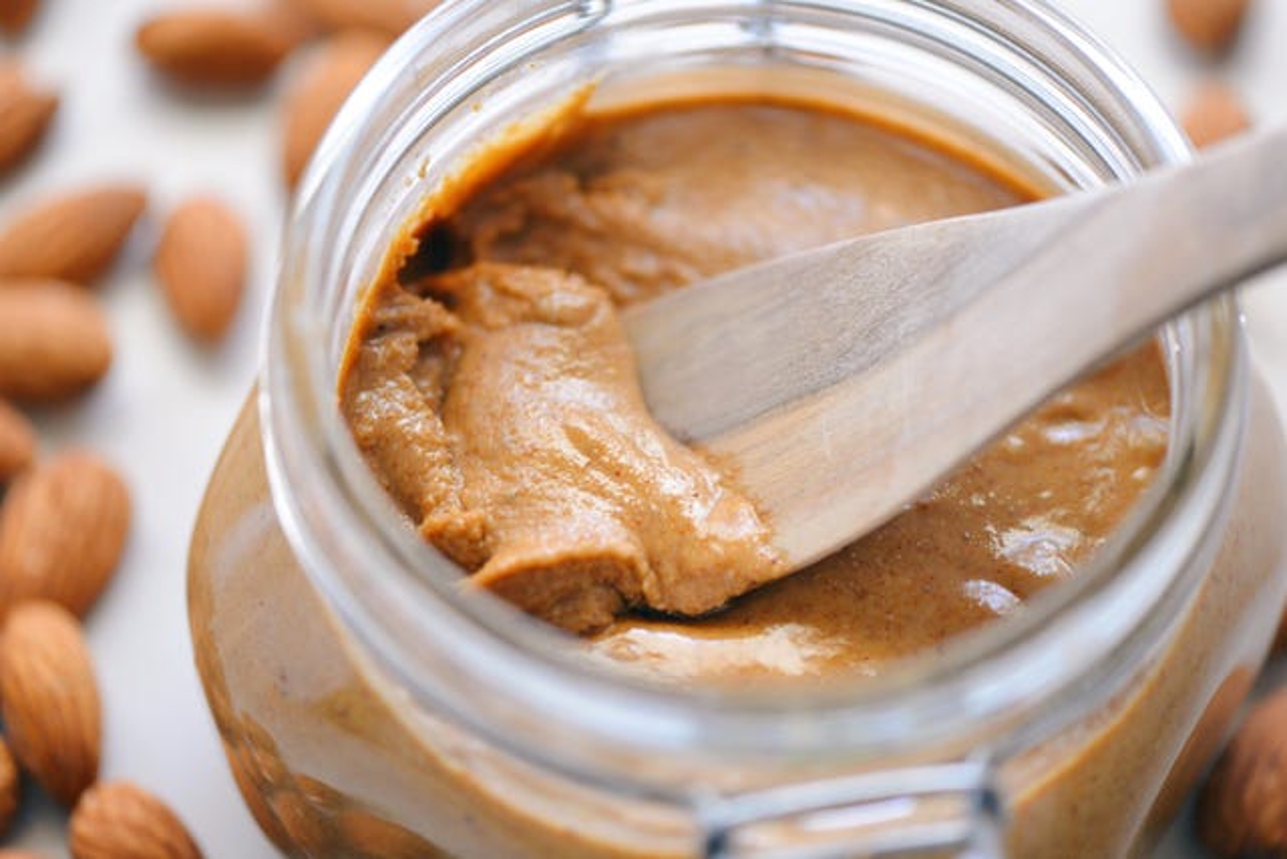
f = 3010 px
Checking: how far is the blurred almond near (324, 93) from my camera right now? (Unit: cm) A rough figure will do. Approx. 40 centimetres
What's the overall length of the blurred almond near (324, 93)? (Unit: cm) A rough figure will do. Approx. 2 centimetres
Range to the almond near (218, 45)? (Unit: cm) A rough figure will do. Approx. 40 centimetres
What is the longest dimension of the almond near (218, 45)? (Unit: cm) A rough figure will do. Approx. 2 centimetres
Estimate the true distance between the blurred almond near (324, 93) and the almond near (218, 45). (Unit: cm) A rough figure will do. Approx. 2 centimetres
